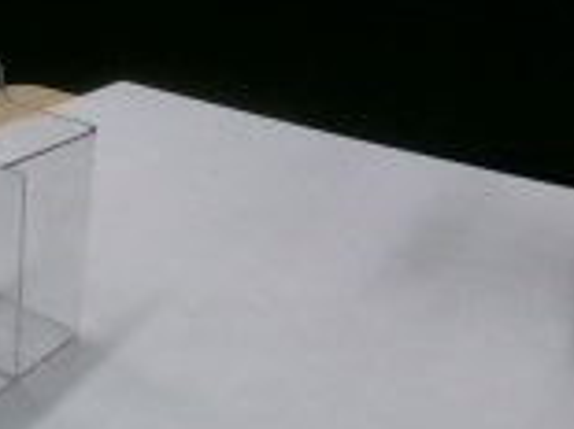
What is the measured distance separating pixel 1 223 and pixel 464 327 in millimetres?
220

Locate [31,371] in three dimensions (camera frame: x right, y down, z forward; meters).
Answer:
(-0.093, 0.057, 0.279)

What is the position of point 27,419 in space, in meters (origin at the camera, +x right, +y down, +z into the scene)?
(-0.086, 0.069, 0.254)

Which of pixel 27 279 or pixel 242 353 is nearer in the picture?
pixel 27 279

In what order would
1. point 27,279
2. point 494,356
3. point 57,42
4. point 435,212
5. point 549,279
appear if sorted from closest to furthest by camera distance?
point 27,279 < point 494,356 < point 549,279 < point 435,212 < point 57,42

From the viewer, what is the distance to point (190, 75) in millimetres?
1280

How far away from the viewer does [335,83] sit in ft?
3.869

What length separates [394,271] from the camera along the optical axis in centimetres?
41.4

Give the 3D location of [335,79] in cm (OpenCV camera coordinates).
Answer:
(5.9, -18.6, 117.8)

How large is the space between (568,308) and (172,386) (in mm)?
208

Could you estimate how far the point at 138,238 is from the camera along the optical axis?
39.6 centimetres

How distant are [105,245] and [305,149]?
0.214 meters

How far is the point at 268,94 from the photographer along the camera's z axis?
1.228 m

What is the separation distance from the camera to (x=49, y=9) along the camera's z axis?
1.364 meters

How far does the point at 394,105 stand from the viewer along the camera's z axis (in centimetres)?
115.1

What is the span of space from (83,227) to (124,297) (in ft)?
0.216

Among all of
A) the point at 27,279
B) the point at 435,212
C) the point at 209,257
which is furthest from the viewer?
the point at 435,212

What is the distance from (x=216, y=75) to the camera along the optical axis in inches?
49.60

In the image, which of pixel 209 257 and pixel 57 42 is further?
pixel 57 42

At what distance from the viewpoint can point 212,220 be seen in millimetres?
434

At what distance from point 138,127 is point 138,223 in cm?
15.9

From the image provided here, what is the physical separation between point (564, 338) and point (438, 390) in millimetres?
87

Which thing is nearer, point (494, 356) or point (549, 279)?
point (494, 356)
